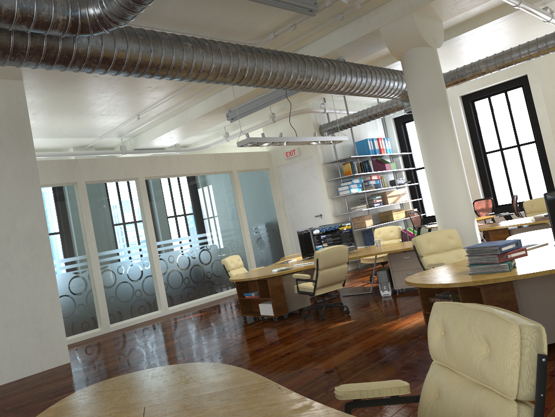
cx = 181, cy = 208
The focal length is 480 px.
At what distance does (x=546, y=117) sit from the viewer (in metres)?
11.5

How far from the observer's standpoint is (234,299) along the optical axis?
35.0 ft

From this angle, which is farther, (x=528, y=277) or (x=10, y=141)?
(x=10, y=141)

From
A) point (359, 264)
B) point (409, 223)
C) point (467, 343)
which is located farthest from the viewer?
point (409, 223)

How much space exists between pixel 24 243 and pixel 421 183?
55.1ft

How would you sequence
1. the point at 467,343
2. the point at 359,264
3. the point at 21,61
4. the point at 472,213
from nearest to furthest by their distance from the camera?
the point at 467,343 < the point at 21,61 < the point at 472,213 < the point at 359,264

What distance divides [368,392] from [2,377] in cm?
580

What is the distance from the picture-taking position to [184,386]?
2508mm

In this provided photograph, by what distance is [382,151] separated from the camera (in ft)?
42.7

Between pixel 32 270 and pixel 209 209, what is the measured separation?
549cm

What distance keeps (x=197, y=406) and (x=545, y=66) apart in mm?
13045

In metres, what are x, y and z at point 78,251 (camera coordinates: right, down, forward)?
(-2.03, 0.84, 9.44)

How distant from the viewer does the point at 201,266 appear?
37.0ft

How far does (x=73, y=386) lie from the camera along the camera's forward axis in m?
5.83

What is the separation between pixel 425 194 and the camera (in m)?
18.9

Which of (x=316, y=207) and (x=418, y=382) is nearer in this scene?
(x=418, y=382)

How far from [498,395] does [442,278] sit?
280 centimetres

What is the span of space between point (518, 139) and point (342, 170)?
14.5 ft

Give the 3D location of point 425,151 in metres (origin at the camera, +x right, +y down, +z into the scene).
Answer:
(3.72, -0.87, 7.31)

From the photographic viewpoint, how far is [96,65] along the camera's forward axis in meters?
4.77

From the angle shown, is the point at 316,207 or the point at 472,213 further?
the point at 316,207

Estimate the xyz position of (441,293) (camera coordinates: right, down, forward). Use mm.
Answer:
(2383, 778, 4407)

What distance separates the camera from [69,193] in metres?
9.54
